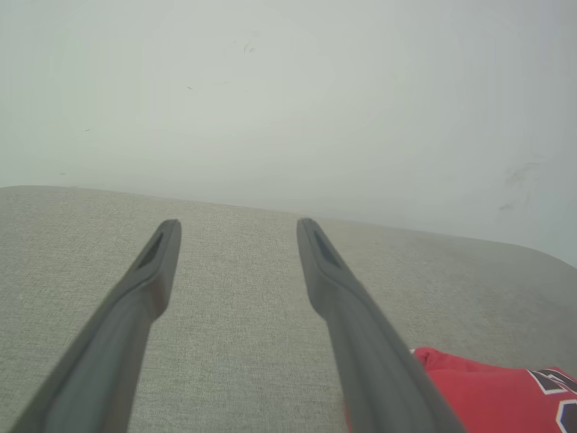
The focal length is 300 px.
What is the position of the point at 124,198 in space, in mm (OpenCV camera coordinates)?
(-258, -28, 436)

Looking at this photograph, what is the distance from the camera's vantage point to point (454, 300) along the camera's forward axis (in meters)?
0.383

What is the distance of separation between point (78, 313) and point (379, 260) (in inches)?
14.29

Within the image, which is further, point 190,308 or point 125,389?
point 190,308

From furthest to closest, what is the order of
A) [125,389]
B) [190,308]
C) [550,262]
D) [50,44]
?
[550,262] > [50,44] > [190,308] > [125,389]

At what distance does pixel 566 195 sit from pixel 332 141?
70.8 centimetres

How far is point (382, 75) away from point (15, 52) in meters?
0.732

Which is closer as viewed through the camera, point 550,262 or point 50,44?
point 50,44

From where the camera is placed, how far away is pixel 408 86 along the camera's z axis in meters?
0.651

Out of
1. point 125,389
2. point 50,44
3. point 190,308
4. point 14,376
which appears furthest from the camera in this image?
point 50,44

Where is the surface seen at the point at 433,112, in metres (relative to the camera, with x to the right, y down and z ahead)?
(0.322, -0.234, 0.690)

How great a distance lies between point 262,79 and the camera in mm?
588

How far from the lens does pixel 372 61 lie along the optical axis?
61.3cm

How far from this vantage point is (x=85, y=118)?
22.06 inches

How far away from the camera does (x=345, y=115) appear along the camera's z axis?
0.656m

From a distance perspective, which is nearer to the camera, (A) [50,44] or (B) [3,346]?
(B) [3,346]

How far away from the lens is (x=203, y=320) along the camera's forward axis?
26.0 centimetres

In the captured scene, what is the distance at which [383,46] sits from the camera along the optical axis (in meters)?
0.603

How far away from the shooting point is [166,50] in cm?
53.1

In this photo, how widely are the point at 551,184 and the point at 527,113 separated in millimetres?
241

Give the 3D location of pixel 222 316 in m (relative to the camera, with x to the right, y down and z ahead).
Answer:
(-0.061, 0.092, 0.271)

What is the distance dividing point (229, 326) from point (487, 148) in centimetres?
77.3

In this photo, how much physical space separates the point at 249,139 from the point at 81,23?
1.263 feet
